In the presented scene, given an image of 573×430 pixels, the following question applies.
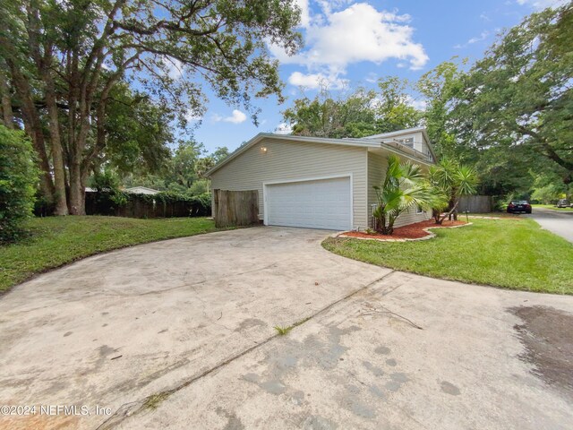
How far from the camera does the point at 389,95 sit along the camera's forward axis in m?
23.8

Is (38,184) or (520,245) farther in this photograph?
(38,184)

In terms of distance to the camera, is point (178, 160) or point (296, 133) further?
point (178, 160)

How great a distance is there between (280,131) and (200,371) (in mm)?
25041

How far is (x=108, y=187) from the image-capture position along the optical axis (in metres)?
13.0

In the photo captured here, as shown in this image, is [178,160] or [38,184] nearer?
[38,184]

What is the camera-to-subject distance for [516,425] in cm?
137

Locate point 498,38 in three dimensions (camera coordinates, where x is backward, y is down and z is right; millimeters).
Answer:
(-16891, -12035, 14485)

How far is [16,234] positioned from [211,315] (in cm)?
624

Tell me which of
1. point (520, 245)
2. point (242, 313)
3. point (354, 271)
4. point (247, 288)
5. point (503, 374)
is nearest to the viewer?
point (503, 374)

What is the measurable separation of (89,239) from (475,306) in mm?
8157

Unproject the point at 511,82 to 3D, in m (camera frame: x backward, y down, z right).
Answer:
(-16.39, -8.77, 14.95)

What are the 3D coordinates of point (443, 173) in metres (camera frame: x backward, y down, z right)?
(-9.37, -1.58, 5.96)

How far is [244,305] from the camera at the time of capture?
2.91 metres

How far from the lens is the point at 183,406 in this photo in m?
1.51

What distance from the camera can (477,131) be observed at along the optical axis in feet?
58.1

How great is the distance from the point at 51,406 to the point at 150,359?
1.87 feet

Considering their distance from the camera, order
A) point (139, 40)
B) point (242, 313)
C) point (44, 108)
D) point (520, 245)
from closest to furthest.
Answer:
1. point (242, 313)
2. point (520, 245)
3. point (139, 40)
4. point (44, 108)

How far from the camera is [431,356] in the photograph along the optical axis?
1.98m

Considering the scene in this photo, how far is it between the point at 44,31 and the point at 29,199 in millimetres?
6021

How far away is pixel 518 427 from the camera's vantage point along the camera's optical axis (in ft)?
4.46

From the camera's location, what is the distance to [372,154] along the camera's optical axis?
8.08 m

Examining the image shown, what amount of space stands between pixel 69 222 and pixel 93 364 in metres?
8.13
